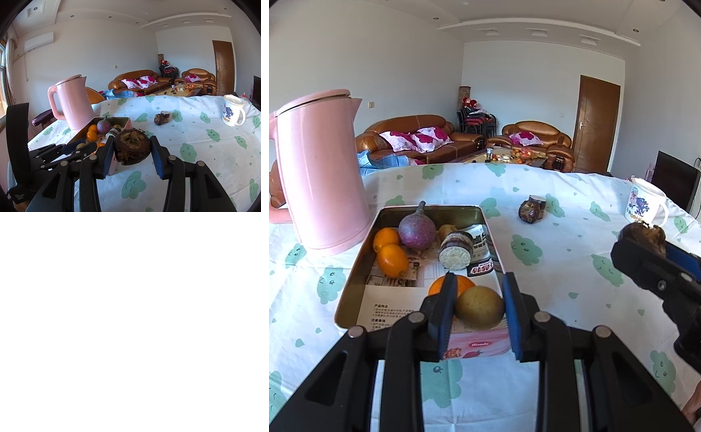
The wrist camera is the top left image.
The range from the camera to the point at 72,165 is 0.06 meters.
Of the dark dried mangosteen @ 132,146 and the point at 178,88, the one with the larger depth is the point at 178,88.
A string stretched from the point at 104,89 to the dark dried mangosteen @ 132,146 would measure 2.79 meters.
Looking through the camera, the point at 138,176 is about 0.18 meters away.
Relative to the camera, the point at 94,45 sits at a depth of 2.16 meters.
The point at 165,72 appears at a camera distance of 3.64 meters.
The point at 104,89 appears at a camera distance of 2.70 meters.
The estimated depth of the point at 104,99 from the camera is 1.32 meters.
